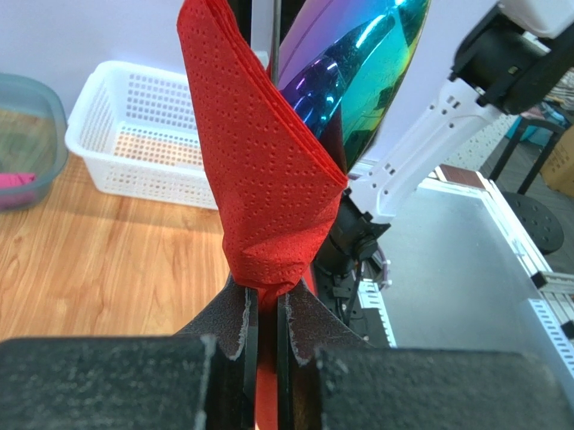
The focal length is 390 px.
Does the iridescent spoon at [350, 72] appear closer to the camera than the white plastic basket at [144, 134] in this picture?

yes

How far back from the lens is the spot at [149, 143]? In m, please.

0.702 m

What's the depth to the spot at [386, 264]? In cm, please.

67.9 cm

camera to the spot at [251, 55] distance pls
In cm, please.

8.0 cm

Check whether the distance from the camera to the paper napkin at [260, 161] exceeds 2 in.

yes

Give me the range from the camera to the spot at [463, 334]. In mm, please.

645 mm

